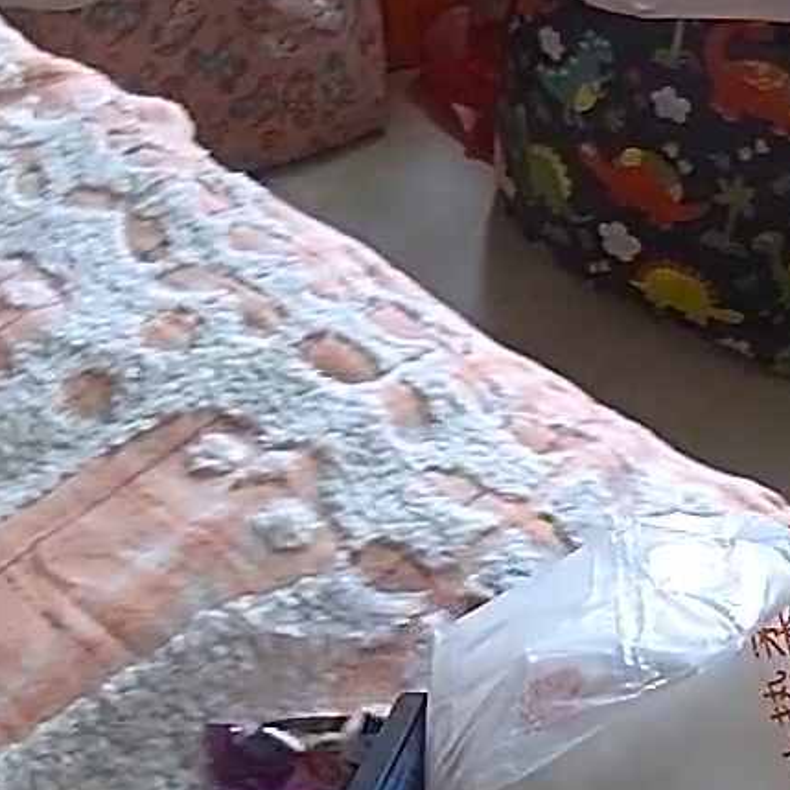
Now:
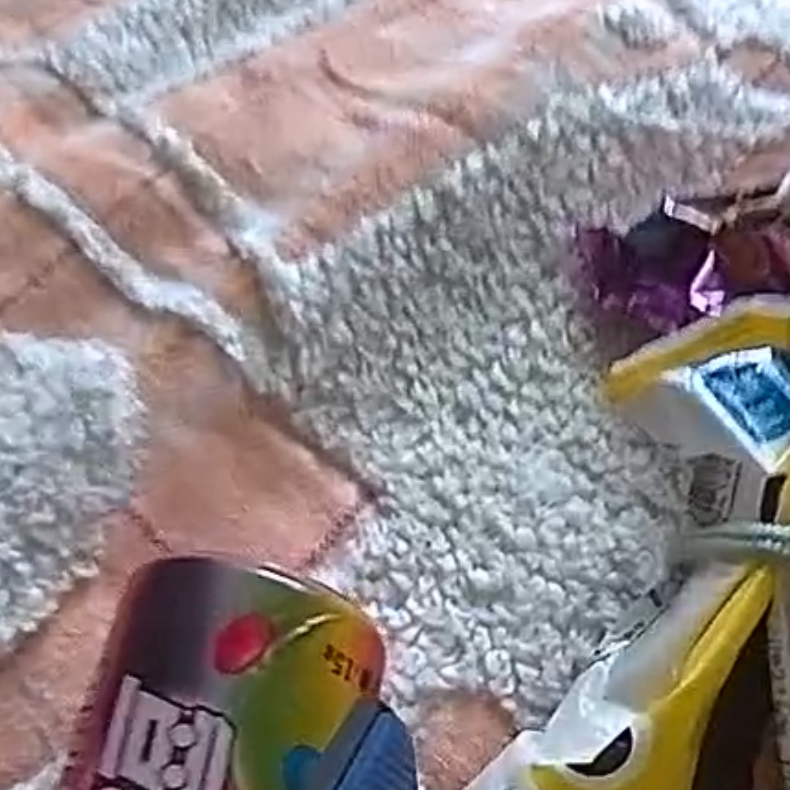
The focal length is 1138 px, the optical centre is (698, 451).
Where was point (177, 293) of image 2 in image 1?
out of view
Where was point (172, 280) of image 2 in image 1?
out of view
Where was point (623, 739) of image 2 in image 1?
out of view
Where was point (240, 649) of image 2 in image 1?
out of view
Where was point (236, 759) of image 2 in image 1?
out of view
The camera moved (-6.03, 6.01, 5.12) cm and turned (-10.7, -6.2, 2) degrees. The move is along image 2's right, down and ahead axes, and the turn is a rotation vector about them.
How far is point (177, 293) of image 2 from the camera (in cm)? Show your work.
Same point in image 1: out of view, so can't triangulate
Depth ≈ 16.8 cm
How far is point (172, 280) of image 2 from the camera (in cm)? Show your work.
Same point in image 1: out of view, so can't triangulate
Depth ≈ 17.0 cm
